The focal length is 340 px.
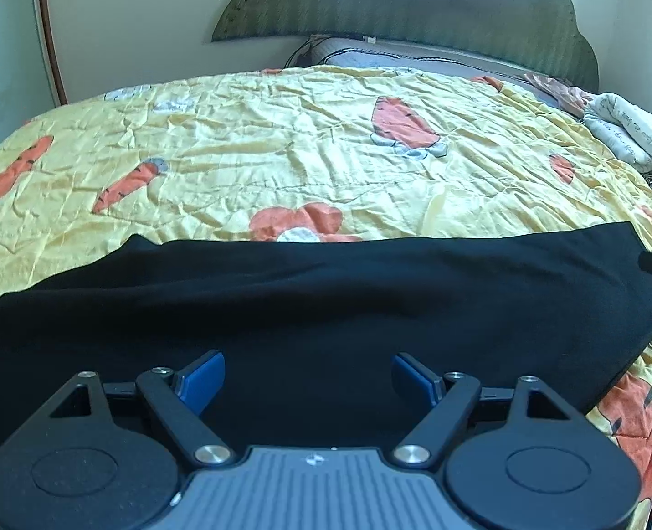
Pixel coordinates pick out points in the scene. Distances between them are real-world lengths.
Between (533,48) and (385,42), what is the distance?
2.776 ft

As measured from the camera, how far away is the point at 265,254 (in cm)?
23.0

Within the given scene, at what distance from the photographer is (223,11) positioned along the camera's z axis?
3.288ft

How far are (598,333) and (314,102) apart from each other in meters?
0.46

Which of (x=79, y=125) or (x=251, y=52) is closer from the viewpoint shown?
(x=79, y=125)

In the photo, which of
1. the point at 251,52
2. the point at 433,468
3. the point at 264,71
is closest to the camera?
the point at 433,468

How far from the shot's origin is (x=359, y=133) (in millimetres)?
398

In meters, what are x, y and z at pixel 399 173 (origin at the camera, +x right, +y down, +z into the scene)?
(0.077, -0.096, 0.342)

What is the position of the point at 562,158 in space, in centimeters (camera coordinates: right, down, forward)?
(38.2, -17.5, 43.1)

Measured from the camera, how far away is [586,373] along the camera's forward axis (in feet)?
0.61

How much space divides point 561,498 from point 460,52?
1.67m

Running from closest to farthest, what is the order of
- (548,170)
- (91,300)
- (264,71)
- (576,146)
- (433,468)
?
(433,468)
(91,300)
(548,170)
(576,146)
(264,71)

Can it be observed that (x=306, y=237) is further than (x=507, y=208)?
No

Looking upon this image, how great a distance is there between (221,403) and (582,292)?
0.30 metres

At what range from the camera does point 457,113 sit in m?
0.49

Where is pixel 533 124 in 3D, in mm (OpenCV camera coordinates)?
(393, -267, 514)

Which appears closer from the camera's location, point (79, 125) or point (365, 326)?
point (365, 326)

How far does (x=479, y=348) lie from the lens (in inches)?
7.93

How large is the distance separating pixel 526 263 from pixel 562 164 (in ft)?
0.99

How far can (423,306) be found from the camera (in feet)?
0.72

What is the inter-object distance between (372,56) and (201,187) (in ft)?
2.71

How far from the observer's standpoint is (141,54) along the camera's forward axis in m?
1.04

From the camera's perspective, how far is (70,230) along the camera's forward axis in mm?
257
